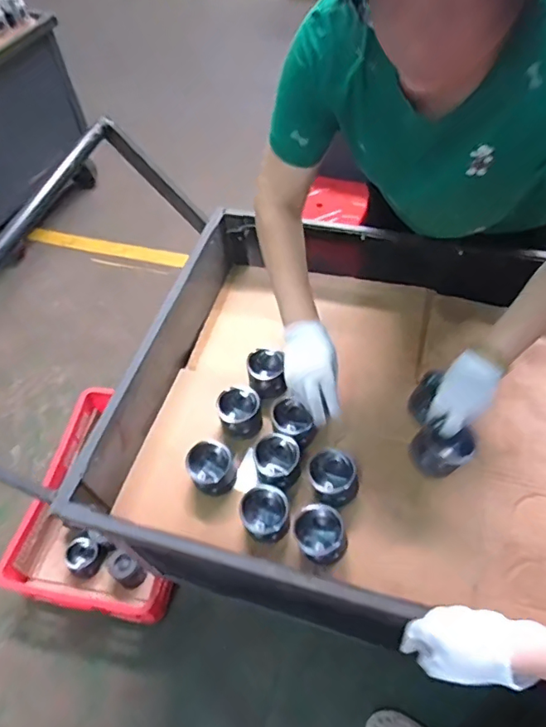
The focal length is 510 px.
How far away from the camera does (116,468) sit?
3.030ft

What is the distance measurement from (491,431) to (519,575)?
0.267 metres

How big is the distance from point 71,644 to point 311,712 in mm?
642

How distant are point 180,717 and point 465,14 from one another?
1408mm

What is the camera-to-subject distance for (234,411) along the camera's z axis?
3.252ft

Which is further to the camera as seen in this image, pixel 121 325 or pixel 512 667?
pixel 121 325

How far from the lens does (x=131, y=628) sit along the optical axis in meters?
1.303

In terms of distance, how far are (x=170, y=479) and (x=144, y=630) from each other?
1.876 ft

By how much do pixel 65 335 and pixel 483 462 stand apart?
155.5cm

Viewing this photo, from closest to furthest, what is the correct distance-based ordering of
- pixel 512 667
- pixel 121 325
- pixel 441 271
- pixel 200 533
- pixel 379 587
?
pixel 512 667
pixel 379 587
pixel 200 533
pixel 441 271
pixel 121 325

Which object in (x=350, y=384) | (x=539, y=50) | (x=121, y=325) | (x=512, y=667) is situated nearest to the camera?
(x=512, y=667)

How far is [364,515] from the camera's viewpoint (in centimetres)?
88.6

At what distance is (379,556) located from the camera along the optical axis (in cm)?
84.2

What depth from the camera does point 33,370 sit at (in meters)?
1.840

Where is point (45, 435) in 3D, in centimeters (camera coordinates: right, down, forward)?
(-77.7, 24.6, 171.6)

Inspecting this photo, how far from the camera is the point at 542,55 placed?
1.999ft

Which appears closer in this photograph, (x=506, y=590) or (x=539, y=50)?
(x=539, y=50)

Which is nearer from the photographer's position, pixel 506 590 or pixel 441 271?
pixel 506 590

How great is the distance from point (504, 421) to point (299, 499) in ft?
1.423

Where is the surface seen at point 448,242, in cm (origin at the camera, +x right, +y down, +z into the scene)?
(37.1, -25.5, 109.9)

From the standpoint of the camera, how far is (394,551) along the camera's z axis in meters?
0.850

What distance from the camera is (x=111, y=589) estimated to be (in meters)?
1.331

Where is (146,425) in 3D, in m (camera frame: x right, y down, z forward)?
(-0.258, 0.126, 1.025)
